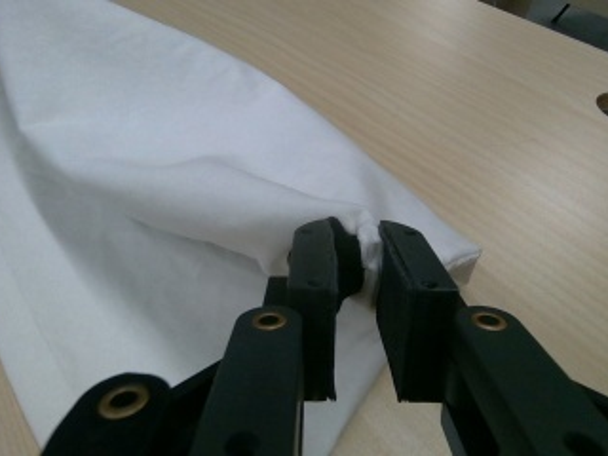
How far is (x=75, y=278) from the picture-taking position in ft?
0.681

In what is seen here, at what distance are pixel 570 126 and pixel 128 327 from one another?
32.5 cm

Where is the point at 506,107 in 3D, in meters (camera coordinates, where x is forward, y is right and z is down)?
(0.315, 0.157, -0.094)

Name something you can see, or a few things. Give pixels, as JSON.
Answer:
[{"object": "cloth", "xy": [158, 162]}]

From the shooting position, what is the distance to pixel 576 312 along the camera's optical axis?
0.201 meters

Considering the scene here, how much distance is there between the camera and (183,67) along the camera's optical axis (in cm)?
23.1

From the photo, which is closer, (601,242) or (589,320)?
(589,320)

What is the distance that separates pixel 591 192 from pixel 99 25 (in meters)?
0.316

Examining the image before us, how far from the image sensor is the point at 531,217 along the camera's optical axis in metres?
0.241

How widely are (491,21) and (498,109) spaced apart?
16.3cm

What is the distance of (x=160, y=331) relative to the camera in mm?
189

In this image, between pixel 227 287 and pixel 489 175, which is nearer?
pixel 227 287

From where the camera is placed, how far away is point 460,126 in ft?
0.976

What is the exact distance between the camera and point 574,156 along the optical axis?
10.97 inches

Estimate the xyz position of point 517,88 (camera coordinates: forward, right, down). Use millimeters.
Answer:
(334, 177, -115)

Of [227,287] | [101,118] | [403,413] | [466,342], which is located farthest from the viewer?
[101,118]

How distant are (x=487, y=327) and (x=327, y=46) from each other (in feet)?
1.154

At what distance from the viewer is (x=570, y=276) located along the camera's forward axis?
215 millimetres
